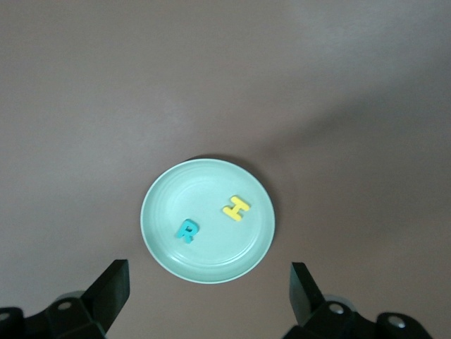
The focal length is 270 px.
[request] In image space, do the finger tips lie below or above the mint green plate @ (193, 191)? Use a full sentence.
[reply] The finger tips appear below the mint green plate @ (193, 191) in the 2D image.
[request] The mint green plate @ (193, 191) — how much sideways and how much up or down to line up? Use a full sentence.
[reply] Lining the jaws up with the mint green plate @ (193, 191) requires a translation of 0.043 m to the left and 0.012 m up.
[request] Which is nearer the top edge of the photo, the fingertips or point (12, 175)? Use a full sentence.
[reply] Point (12, 175) is nearer the top of the photo than the fingertips.
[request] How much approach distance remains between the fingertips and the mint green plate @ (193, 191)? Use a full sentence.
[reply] For the fingertips to be even with the mint green plate @ (193, 191), the arm must advance 0.257 m.
